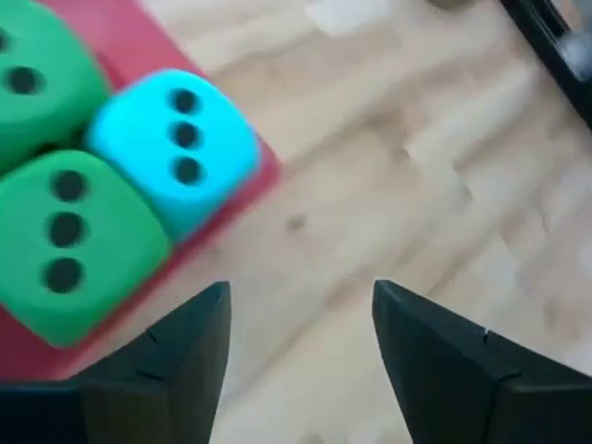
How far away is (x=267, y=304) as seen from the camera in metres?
0.30

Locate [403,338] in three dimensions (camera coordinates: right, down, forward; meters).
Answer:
(0.024, 0.026, 0.089)

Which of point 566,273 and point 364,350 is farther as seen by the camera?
point 566,273

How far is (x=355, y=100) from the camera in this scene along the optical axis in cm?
40.0

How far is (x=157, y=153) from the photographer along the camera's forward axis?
0.687ft

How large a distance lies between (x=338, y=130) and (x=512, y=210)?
0.23 m

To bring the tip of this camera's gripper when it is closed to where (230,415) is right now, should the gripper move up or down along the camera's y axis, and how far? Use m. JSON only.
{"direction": "down", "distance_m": 0.110}

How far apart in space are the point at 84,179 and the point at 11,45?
0.08 m

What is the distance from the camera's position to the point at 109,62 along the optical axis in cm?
29.7

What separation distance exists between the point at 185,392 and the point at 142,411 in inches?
0.67

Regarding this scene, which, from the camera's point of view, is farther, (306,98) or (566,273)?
(566,273)

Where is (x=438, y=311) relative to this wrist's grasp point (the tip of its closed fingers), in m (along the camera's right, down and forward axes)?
(0.028, -0.001, -0.023)

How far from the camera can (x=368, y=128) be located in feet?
1.30

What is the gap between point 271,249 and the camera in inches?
12.38

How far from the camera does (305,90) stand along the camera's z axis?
14.81 inches

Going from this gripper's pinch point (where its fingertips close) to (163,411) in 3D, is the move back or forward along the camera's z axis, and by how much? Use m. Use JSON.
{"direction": "back", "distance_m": 0.054}

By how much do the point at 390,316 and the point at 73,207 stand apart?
158 mm

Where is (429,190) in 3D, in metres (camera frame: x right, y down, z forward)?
(0.133, -0.031, 0.409)

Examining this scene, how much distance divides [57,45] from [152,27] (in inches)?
5.43

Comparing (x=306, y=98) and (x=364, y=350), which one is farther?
(x=306, y=98)

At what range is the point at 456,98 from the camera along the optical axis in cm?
47.2

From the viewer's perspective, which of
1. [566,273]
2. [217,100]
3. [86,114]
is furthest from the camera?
[566,273]

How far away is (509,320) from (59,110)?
16.57 inches

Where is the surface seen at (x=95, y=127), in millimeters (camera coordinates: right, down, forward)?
(-107, -50, 206)

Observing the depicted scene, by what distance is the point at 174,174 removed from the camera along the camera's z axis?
21.0 centimetres

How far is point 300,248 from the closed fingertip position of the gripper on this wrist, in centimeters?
21.6

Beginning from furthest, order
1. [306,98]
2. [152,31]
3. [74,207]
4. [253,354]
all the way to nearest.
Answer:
1. [306,98]
2. [152,31]
3. [253,354]
4. [74,207]
